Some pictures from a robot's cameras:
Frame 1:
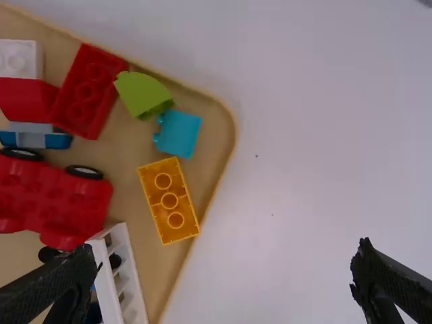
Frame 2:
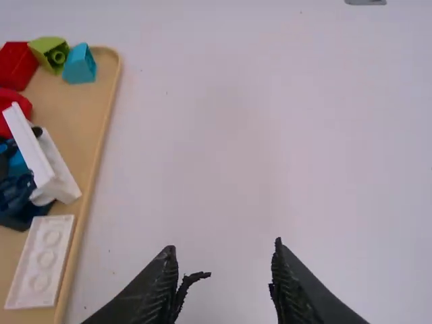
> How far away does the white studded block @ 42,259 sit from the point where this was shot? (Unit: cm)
20
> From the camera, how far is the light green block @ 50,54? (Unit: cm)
30
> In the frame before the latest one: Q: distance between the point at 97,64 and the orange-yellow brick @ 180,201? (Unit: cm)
12
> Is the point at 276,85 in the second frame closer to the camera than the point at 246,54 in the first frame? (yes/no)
no
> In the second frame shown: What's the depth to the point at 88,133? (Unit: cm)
27
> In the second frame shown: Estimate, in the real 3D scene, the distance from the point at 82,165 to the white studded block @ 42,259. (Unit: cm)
9
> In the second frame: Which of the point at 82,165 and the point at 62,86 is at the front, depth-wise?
point at 82,165
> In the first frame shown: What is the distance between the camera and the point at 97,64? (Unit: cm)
19
